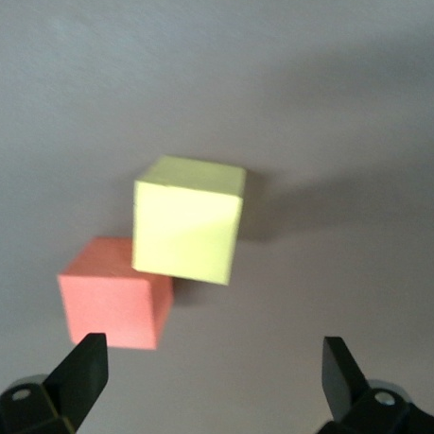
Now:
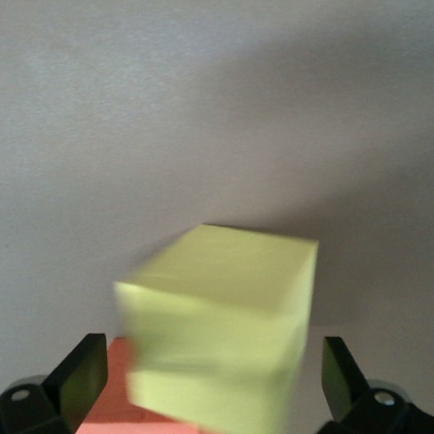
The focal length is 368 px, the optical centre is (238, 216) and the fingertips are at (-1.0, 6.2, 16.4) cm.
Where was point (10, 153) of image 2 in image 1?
[33, 89]
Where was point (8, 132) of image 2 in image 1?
[31, 73]
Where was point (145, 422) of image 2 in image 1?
[113, 277]
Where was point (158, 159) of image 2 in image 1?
[140, 106]
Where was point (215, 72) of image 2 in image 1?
[184, 50]
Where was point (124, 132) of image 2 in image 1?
[117, 84]
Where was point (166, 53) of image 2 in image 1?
[152, 33]
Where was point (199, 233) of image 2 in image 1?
[168, 159]
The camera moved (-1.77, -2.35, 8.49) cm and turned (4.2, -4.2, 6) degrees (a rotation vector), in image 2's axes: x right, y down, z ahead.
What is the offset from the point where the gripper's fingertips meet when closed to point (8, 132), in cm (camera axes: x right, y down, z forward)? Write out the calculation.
Same point in image 1: (31, 73)
Lens distortion: small
Without the rotation = (31, 73) rotated by (-4.2, 4.2, -6) degrees = (58, 127)
Disparity in x = 58 - 8 = 50 px
Pixels from centre = 58 - 238 = -180 px
Depth = (focal length * move right - pixels from centre * move ahead) / disparity = (368 * (-1.77) - (-180) * 8.49) / 50 = (-651.36 - (-1528.2)) / 50 = 876.84 / 50 = 17.5 cm
Right of the camera: about -11.1 cm
Down from the camera: about -4.1 cm
Offset = (right, down, depth) - fingertips = (-11.1, -4.1, 17.5) - (-1.0, 6.2, 16.4) = (-10.1, -10.3, 1.1) cm
Between the fingers? no
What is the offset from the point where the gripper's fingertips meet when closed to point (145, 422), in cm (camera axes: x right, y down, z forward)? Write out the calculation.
Same point in image 1: (113, 277)
Lens distortion: small
Without the rotation = (113, 277) rotated by (-4.2, 4.2, -6) degrees = (149, 315)
Disparity in y = 315 - 422 = -107 px
Pixels from centre = 315 - 216 = 99 px
Depth = (focal length * move down - pixels from centre * move ahead) / disparity = (368 * (-2.35) - 99 * 8.49) / (-107) = (-864.8 - 840.51) / (-107) = -1705.31 / (-107) = 15.9 cm
Right of the camera = (x - centre x) * depth / focal length = (145 - 238) * 15.9 / 368 = -4.0 cm
Down from the camera = (y - centre y) * depth / focal length = (422 - 216) * 15.9 / 368 = 8.9 cm
Offset = (right, down, depth) - fingertips = (-4.0, 8.9, 15.9) - (-1.0, 6.2, 16.4) = (-3.0, 2.7, -0.5) cm
Between the fingers? no
